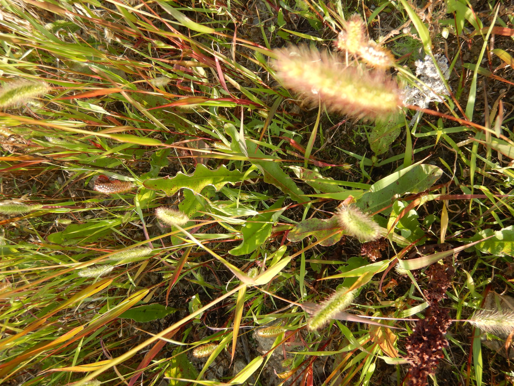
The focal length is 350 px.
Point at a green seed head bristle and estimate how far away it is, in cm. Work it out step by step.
Location: (331, 307)
Opposite edges: (308, 328), (355, 290)
Size in pixels = √((355 - 308)² + (328 - 290)²) = 60 px
Real size ≈ 3.7 cm
Distance = focal length · real size / size in pixels = 350 · 3.7 / 60 = 21.6 cm
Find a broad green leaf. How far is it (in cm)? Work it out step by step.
Location: (197, 180)
Opposite edges: (144, 185), (256, 175)
Size in pixels = √((256 - 144)² + (185 - 175)²) = 112 px
Real size ≈ 9.2 cm
Distance = focal length · real size / size in pixels = 350 · 9.2 / 112 = 28.7 cm
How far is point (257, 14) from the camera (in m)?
0.336
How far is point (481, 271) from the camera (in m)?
0.289
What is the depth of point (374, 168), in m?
0.312
